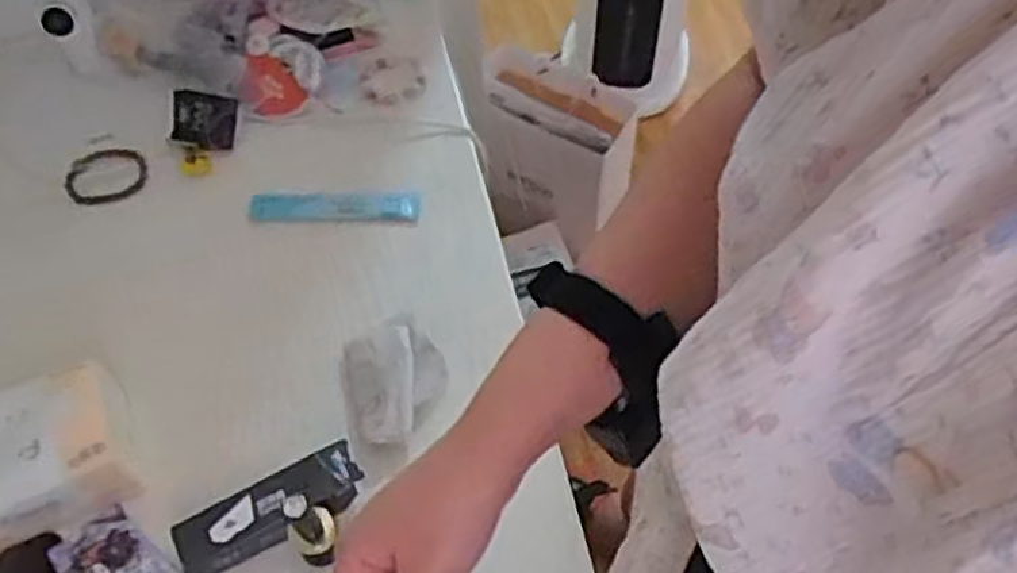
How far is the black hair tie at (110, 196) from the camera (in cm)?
86.7
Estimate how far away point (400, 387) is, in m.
0.723
